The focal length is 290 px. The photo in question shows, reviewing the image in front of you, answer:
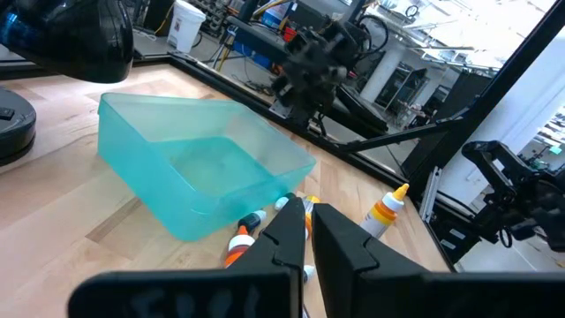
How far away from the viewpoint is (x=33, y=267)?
0.207 meters

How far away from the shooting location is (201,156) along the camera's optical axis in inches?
17.80

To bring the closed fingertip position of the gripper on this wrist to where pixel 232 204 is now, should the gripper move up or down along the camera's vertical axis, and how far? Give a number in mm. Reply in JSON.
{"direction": "down", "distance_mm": 27}

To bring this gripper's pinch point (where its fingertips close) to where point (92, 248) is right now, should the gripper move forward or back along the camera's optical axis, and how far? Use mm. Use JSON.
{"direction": "forward", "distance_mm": 130}

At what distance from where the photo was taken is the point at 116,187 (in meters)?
0.306

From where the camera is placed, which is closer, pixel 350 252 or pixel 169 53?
pixel 350 252

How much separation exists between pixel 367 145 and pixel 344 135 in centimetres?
10.5

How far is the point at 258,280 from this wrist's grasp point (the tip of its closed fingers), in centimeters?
7.6

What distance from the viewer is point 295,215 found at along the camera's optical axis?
0.291 ft

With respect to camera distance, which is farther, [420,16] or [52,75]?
[420,16]

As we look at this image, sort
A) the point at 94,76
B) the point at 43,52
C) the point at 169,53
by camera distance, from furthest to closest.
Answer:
the point at 169,53 → the point at 94,76 → the point at 43,52

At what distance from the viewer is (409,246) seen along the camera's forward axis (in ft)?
1.755

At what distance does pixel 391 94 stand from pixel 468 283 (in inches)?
179.56

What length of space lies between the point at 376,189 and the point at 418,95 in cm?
388.3

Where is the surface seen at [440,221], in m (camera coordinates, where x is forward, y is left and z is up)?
(0.799, -0.439, -0.167)

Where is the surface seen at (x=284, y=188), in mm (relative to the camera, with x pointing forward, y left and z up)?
(414, 0, -39)

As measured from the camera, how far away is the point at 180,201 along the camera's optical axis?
0.273 metres

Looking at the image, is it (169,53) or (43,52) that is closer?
(43,52)

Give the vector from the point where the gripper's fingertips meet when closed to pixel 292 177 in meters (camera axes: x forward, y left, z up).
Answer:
(0.299, -0.001, -0.004)

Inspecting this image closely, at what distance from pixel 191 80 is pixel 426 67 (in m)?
4.397

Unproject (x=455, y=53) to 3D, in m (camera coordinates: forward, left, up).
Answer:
(4.219, -2.536, 1.615)

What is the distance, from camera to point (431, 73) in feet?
13.172

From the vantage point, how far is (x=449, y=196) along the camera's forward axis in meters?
0.773

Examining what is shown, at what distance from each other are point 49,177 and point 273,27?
1.351 m

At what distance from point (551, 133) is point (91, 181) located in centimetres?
324.3

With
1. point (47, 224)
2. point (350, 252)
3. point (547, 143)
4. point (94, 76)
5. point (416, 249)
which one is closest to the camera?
point (350, 252)

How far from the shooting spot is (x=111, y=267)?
0.768 ft
